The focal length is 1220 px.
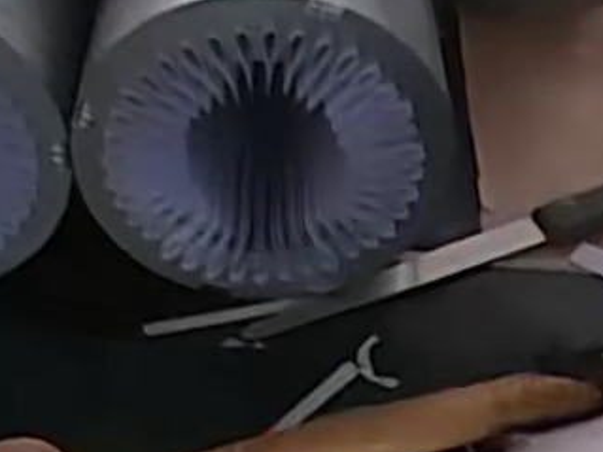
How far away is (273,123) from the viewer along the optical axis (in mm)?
495

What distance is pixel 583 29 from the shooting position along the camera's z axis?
0.72 meters

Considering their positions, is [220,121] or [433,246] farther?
[433,246]

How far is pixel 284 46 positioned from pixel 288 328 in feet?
0.46

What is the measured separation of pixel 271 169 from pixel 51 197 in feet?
0.31

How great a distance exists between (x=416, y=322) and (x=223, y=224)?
0.10 m

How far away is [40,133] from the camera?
1.645ft

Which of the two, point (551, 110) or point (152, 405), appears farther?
point (551, 110)

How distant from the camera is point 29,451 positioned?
43.3 centimetres

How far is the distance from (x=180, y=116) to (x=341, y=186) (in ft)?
0.25

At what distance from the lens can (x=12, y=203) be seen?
20.51 inches

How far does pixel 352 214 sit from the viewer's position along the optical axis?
20.83 inches

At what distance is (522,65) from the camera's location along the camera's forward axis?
2.306 ft

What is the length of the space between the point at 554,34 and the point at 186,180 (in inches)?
11.85

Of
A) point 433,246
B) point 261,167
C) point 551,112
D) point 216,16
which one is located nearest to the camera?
point 216,16

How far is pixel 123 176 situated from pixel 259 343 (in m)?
0.10

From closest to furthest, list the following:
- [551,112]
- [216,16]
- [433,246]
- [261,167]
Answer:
[216,16], [261,167], [433,246], [551,112]

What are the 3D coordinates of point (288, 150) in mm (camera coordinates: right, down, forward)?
(-5, -31, 505)

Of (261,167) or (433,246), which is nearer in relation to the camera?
(261,167)

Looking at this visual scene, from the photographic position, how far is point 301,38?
46.8 cm

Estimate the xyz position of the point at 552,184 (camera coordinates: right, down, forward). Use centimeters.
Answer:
(15.0, -2.5, 72.2)

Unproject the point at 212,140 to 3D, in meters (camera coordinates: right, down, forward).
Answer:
(-0.036, -0.035, 0.502)

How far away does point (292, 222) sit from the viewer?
21.10 inches
